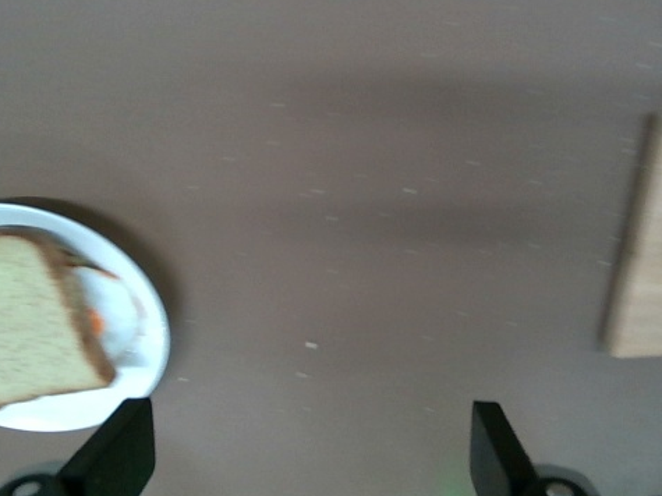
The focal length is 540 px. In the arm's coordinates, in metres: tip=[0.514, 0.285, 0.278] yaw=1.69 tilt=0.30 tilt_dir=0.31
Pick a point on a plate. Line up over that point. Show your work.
Plate: at (75, 410)
Spot straight below the gripper: (314, 151)
Error right in the image ≈ -0.224 m
Error up in the image ≈ -0.230 m
Image right, in the arm's axes = (cos(yaw), sin(yaw)) = (cos(1.69), sin(1.69)) = (-0.119, 0.993)
Image up, in the arm's axes = (-sin(yaw), cos(yaw)) = (-0.993, -0.119)
Move = error right × image right + error up × image up = -0.224 × (-0.119, 0.993) + (-0.230) × (-0.993, -0.119) = (0.255, -0.195) m
Target = tip + move = (0.514, 0.285) + (0.255, -0.195) = (0.769, 0.090) m
Length of the move = √(0.255² + (-0.195)²) = 0.321 m
Lined up before the move (within 0.02 m)? 0.321 ≥ 0.02, so no
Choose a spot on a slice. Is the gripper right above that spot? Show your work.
Slice: at (7, 298)
Spot straight below the gripper: (314, 151)
Error right in the image ≈ -0.234 m
Error up in the image ≈ -0.093 m
Image right, in the arm's axes = (cos(yaw), sin(yaw)) = (cos(1.69), sin(1.69)) = (-0.119, 0.993)
Image up, in the arm's axes = (-sin(yaw), cos(yaw)) = (-0.993, -0.119)
Move = error right × image right + error up × image up = -0.234 × (-0.119, 0.993) + (-0.093) × (-0.993, -0.119) = (0.120, -0.221) m
Target = tip + move = (0.514, 0.285) + (0.120, -0.221) = (0.634, 0.064) m
Length of the move = √(0.120² + (-0.221)²) = 0.251 m
Lined up (within 0.02 m)? 0.251 ≥ 0.02, so no
